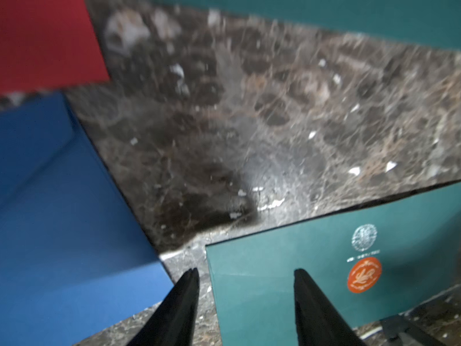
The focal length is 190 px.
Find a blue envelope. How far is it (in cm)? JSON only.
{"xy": [66, 269], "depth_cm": 9.5}
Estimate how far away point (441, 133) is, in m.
0.133
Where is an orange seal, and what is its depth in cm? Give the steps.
Position in the image: (364, 274)
Endpoints: (349, 289), (378, 260)
Apparent span = sqrt((378 - 349)**2 + (289 - 260)**2) = 41 px
Real span ~ 3.1 cm
Depth = focal length * real span / apparent span = 190 * 3.1 / 41 = 14.4 cm
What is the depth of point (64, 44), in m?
0.073
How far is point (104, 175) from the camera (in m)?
0.088
